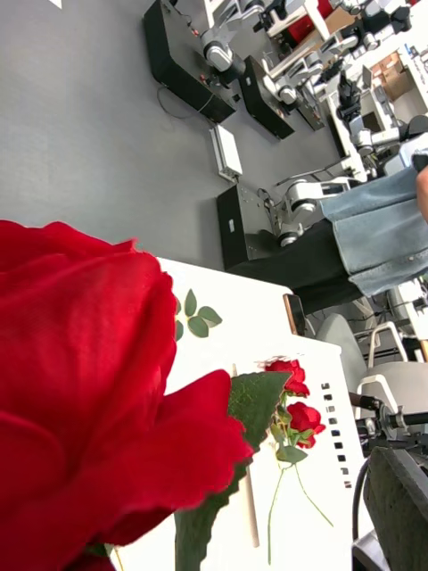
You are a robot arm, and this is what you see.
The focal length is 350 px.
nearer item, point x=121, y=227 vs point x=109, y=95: Point x=121, y=227.
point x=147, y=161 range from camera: 1.97 m.
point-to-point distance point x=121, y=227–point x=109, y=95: 0.84 m.
